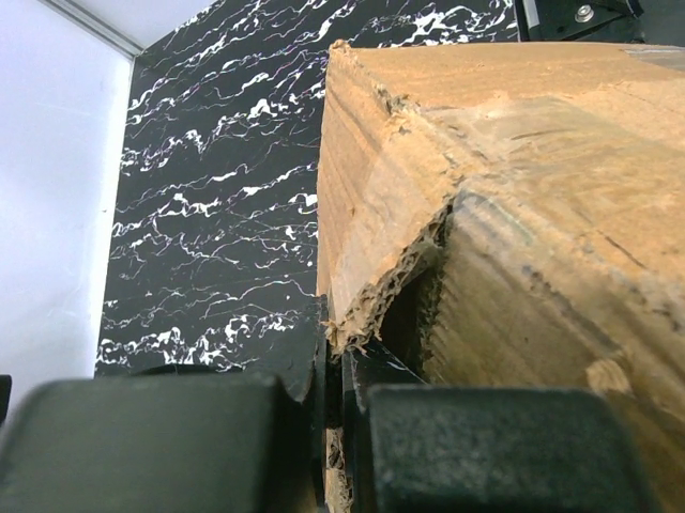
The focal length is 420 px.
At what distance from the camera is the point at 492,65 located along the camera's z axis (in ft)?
0.400

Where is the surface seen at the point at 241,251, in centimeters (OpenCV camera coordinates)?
(-13.7, -1.2, 55.9)

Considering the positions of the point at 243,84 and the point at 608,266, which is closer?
the point at 608,266

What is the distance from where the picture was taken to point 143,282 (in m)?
0.665

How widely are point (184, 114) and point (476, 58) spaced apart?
68.0cm

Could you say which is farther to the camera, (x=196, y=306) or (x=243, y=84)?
(x=243, y=84)

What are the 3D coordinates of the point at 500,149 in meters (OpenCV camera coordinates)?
(0.033, -0.023, 0.087)

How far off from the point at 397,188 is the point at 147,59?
909 millimetres

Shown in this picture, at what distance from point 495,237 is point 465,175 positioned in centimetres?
1.4

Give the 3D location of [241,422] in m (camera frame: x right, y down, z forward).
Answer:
(-0.008, 0.013, 0.034)

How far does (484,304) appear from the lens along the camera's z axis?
0.084 m

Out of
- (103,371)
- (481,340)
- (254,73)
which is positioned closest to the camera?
(481,340)

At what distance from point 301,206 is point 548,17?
1.059 ft

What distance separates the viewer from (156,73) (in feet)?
2.573

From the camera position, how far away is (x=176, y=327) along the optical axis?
599 mm

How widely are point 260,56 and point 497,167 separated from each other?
0.633 meters

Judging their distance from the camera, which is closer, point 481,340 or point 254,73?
point 481,340

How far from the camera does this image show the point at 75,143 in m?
0.749

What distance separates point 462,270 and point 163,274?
63.4cm

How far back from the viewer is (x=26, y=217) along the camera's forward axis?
2.163 ft

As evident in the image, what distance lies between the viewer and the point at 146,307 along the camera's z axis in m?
0.649

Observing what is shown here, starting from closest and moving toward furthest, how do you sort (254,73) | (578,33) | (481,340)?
(481,340) < (578,33) < (254,73)

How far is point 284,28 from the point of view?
60.8 cm
